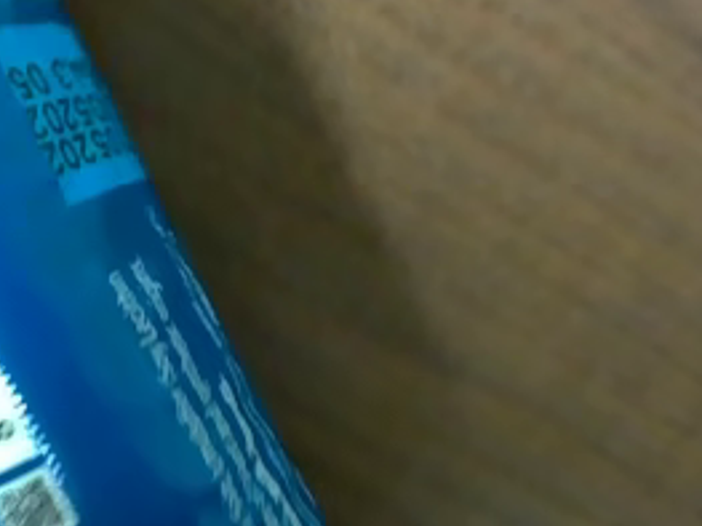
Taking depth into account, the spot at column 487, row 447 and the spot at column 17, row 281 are 0.072 metres apart.
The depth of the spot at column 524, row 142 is 0.122 metres.
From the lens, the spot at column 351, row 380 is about 0.119 metres away.
